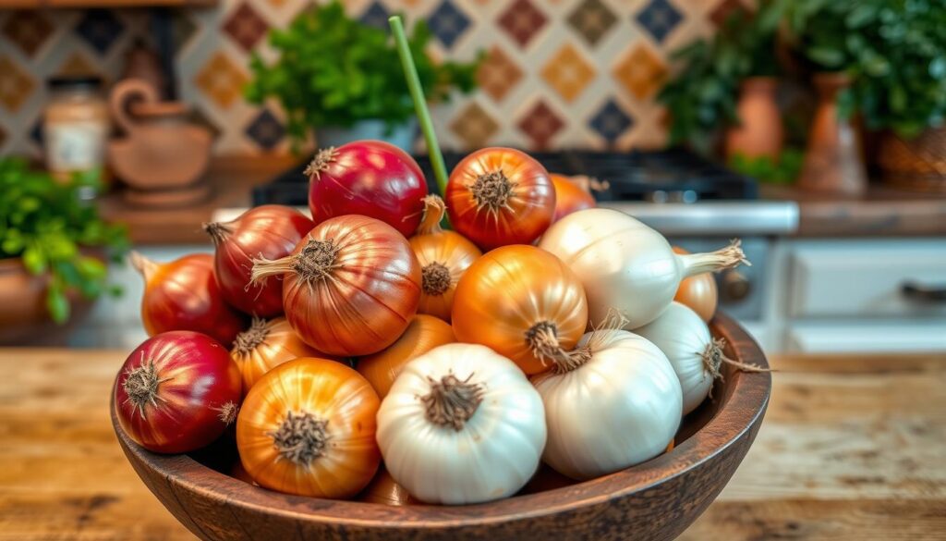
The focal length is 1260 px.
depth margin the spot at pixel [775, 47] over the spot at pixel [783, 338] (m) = 0.30
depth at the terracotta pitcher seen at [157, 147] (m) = 1.98
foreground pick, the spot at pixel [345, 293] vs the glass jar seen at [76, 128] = spot at pixel [345, 293]
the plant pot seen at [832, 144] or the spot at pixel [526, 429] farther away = plant pot seen at [832, 144]
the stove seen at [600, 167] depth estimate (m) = 2.03
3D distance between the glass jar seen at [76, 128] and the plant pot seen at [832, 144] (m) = 1.24
